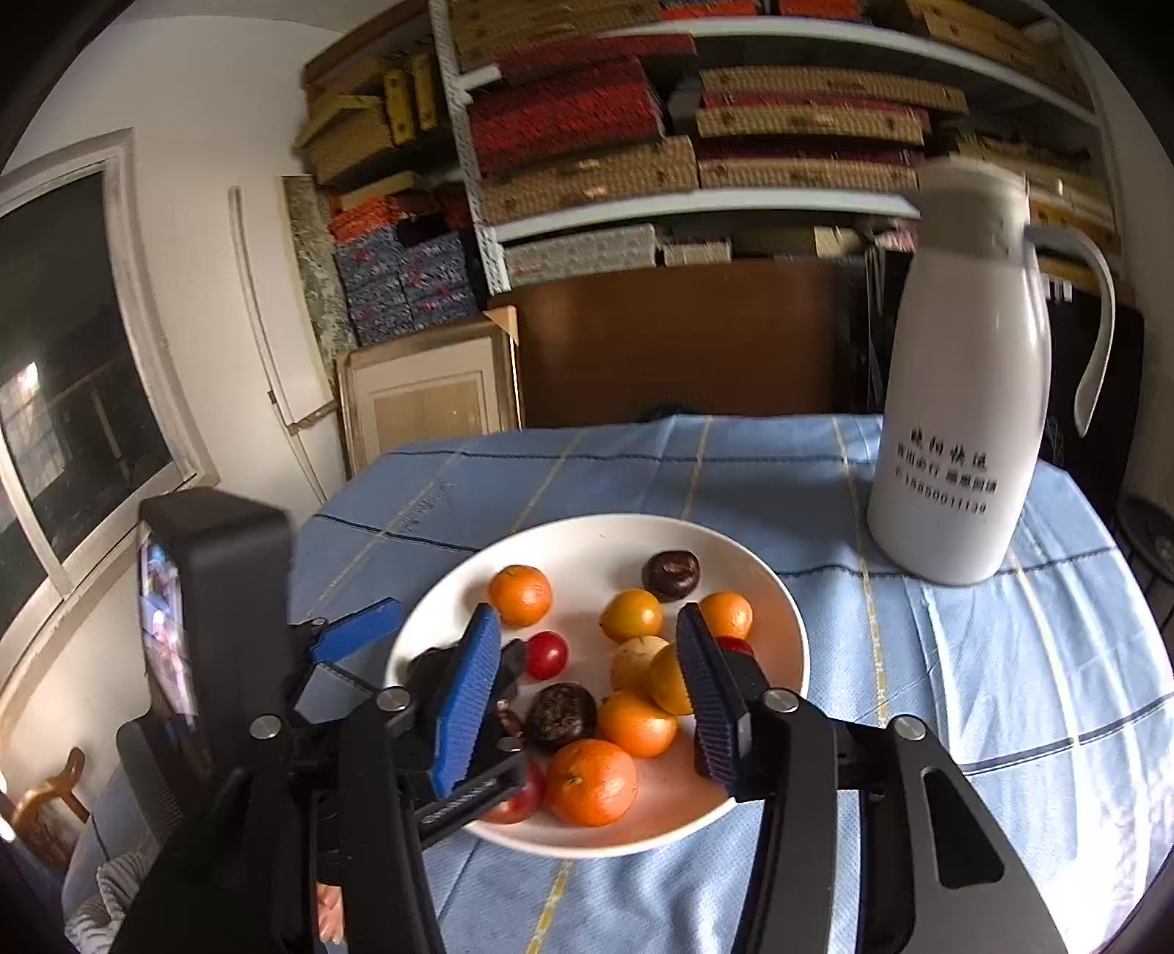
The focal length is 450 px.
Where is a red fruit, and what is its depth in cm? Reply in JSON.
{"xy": [519, 806], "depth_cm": 17.1}
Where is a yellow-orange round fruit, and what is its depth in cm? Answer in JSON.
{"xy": [519, 591], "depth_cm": 29.4}
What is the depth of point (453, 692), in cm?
8.3
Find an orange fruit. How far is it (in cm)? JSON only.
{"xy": [593, 783], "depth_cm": 17.2}
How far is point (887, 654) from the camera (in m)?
0.24
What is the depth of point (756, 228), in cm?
90.6
